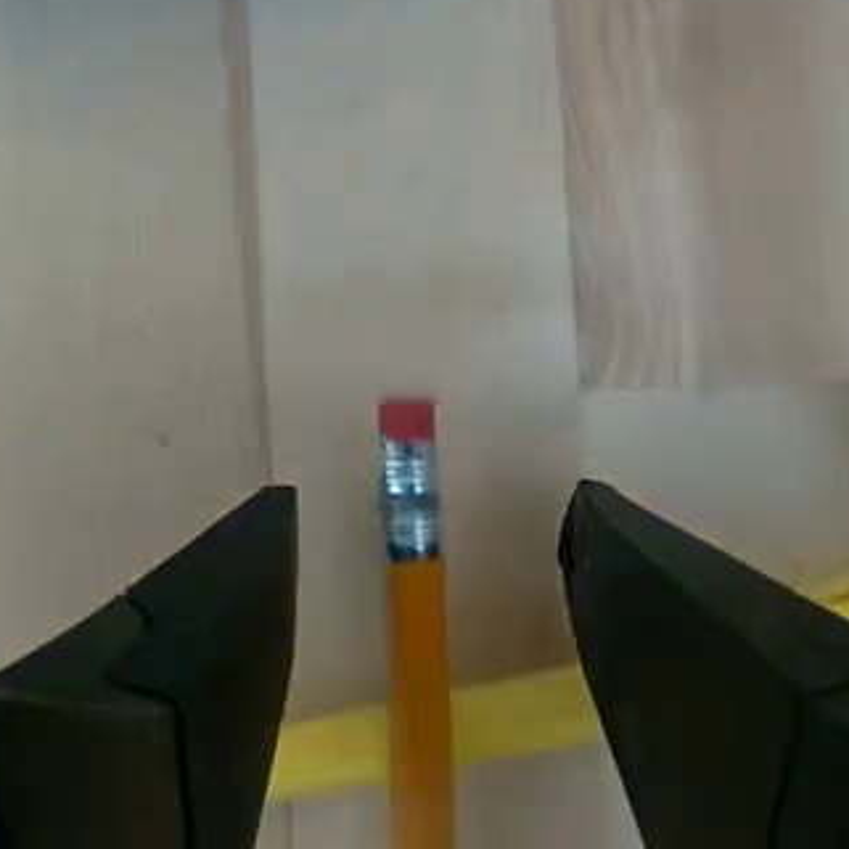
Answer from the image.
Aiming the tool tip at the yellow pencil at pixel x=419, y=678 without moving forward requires 0.001 metres left and 0.022 metres down.
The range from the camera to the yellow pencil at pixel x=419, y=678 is 0.115 metres.
